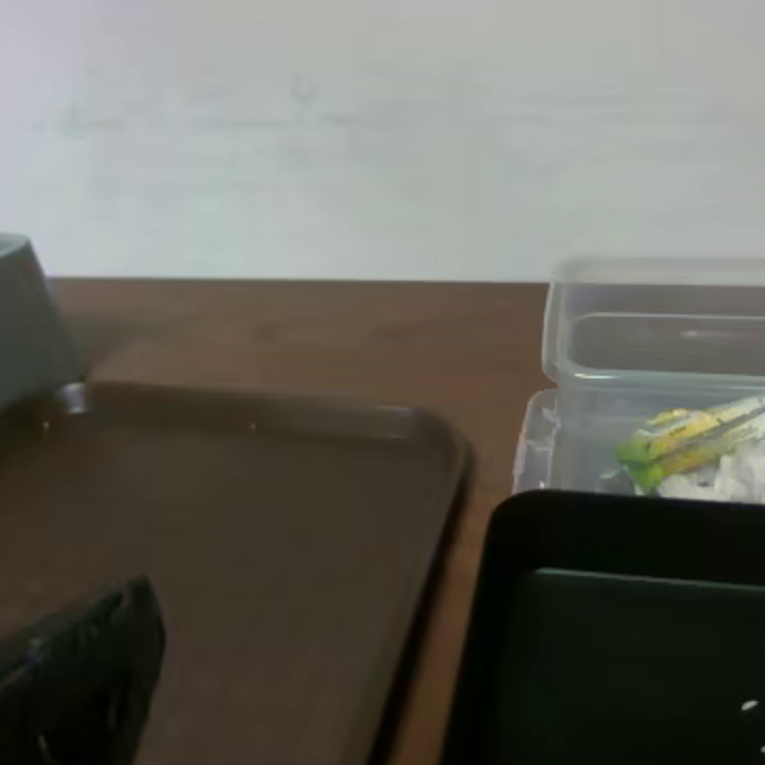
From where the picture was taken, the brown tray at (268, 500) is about 370 millimeters away.
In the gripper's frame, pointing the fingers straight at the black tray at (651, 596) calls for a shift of 73 millimeters right and 145 millimeters down.
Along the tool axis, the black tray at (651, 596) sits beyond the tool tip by 169 millimeters.
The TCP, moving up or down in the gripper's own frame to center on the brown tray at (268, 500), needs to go 141 millimeters down.
